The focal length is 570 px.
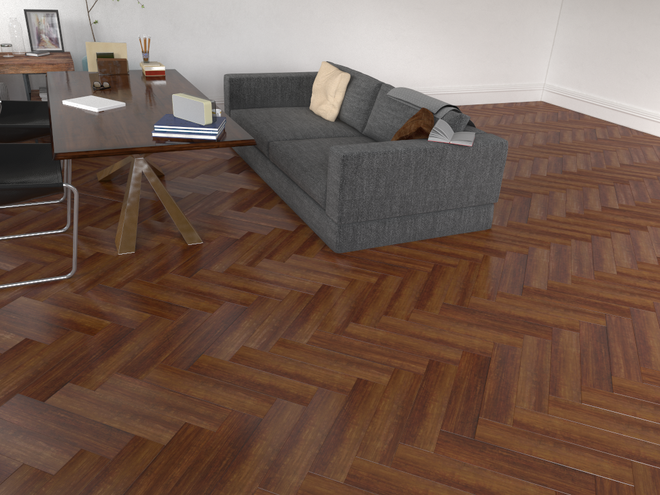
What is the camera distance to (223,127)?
3285mm

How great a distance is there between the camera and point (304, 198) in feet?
13.0

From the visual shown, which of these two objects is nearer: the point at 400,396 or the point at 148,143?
the point at 400,396

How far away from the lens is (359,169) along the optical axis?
134 inches

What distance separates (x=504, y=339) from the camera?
2855 mm

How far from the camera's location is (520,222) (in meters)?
4.22

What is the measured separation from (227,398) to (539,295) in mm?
1892

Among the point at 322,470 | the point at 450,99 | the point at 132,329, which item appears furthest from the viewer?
the point at 450,99

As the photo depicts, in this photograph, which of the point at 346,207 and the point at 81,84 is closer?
the point at 346,207

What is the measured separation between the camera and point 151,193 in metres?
4.35

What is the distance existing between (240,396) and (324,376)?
15.1 inches

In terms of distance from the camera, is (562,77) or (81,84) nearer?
(81,84)

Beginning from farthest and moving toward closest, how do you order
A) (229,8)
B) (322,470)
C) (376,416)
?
(229,8) > (376,416) > (322,470)

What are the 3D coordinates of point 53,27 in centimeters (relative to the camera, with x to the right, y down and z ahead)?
(-256, -216, 530)

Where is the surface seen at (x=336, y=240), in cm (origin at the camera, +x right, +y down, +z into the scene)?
(4, -12, 358)

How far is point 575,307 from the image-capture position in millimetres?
3169

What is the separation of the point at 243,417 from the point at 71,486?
2.13ft

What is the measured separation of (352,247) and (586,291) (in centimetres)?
141

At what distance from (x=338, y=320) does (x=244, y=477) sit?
3.56 feet

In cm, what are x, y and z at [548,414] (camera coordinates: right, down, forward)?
(91, 65, 239)

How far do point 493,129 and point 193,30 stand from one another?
11.6 feet

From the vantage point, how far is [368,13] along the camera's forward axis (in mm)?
6696

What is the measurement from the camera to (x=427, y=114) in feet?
12.9
